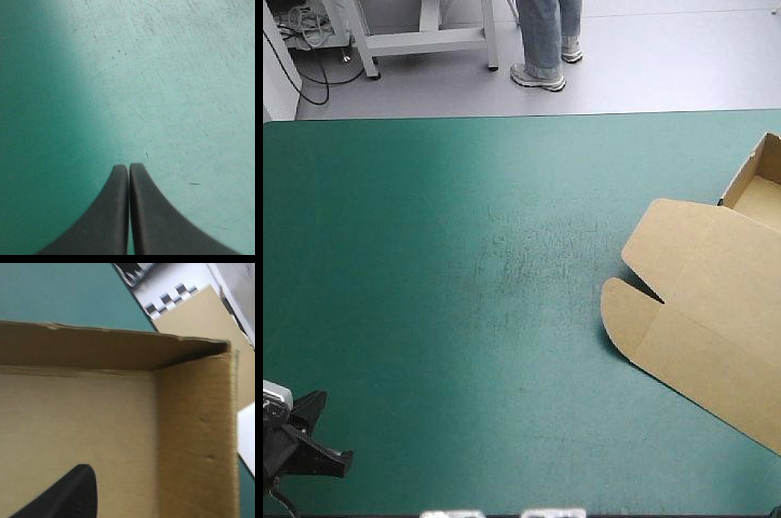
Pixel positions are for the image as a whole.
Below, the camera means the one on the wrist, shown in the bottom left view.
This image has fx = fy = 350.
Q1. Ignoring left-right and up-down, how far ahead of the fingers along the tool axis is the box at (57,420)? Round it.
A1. 16 centimetres

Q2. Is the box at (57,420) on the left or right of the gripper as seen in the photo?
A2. Left

